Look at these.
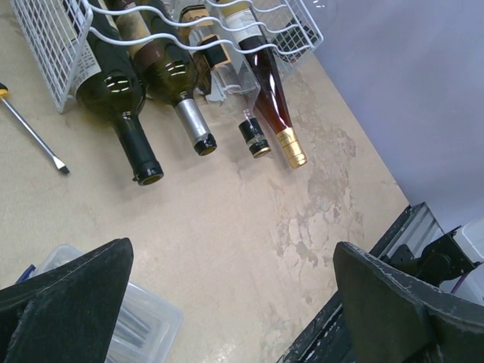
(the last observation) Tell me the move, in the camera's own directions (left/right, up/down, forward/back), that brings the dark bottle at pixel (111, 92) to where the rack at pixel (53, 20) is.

left 5.4 centimeters; up 7.1 centimeters; back 1.3 centimeters

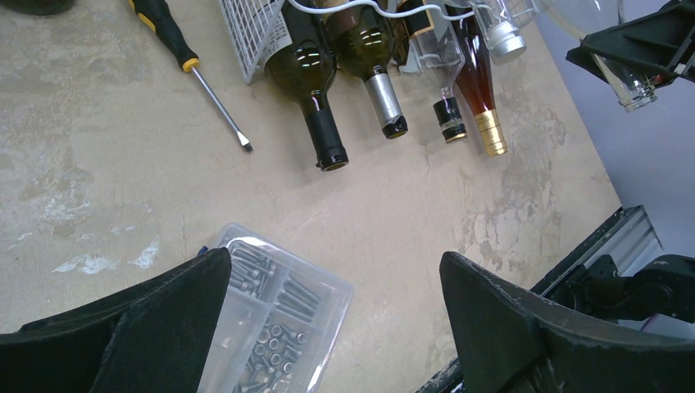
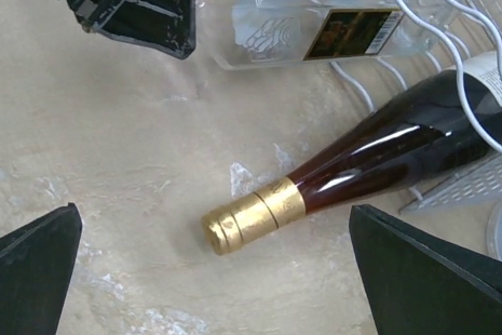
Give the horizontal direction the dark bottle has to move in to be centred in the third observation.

left

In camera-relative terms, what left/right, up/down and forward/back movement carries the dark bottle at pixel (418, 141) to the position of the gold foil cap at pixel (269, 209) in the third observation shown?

left 10.5 centimeters; down 4.1 centimeters; back 2.5 centimeters

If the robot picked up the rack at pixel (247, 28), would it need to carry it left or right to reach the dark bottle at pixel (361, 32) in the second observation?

right

